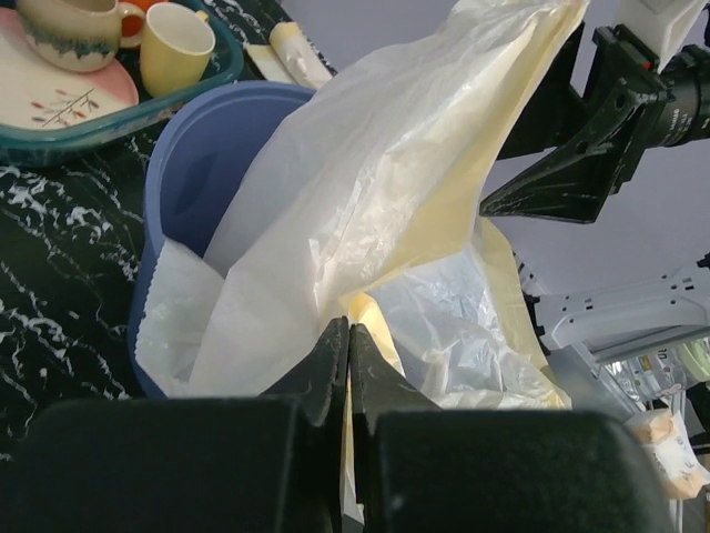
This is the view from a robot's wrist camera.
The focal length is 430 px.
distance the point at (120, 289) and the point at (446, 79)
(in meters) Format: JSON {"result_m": 0.429}
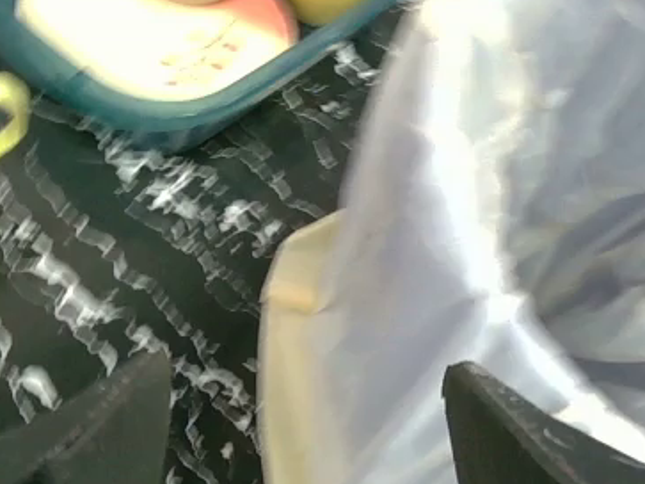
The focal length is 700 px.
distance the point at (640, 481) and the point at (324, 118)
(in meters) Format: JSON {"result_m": 0.515}
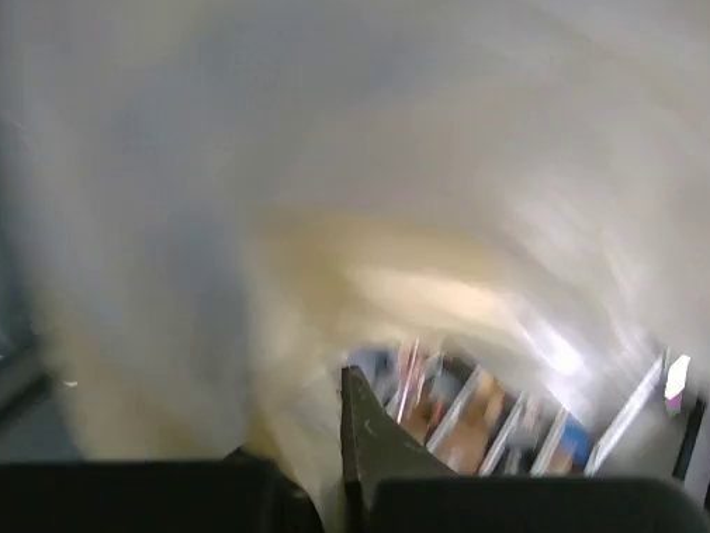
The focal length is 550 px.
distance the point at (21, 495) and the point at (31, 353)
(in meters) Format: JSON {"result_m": 0.235}
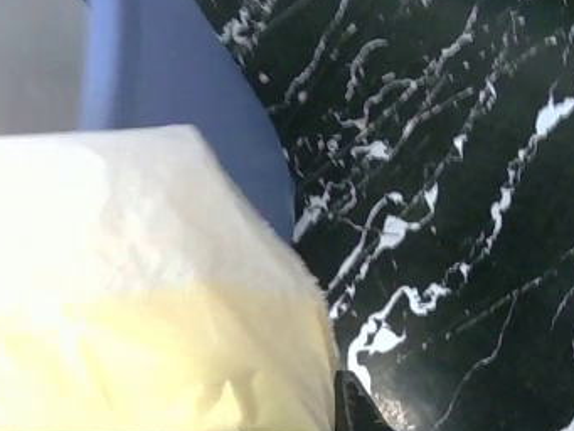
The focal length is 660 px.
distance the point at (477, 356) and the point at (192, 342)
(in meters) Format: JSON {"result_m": 0.297}
